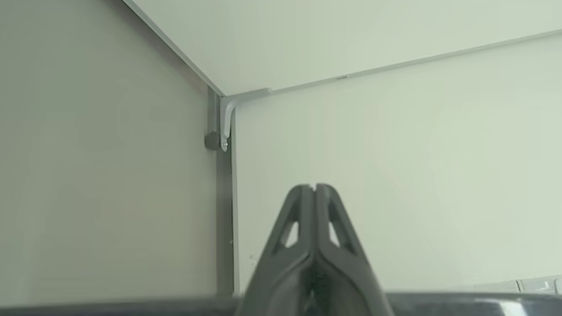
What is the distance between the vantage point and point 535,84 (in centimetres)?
95.9

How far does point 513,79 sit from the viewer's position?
977mm

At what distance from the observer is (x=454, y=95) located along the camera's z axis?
39.53 inches

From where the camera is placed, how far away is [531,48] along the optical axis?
98.1 cm

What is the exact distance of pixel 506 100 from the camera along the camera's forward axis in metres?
0.970

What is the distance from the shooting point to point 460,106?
99.7 centimetres
